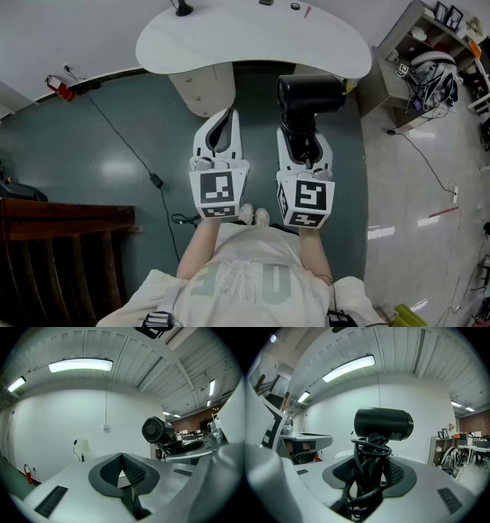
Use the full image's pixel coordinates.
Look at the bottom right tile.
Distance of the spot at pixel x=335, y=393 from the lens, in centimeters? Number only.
152.8
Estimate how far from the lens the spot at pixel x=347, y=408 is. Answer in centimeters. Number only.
130.9
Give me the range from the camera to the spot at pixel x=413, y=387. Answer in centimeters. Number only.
89.4
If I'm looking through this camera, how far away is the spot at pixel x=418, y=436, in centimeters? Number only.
81.5
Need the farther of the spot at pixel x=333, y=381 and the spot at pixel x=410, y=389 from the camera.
spot at pixel x=333, y=381
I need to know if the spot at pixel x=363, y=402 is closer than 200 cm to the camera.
yes
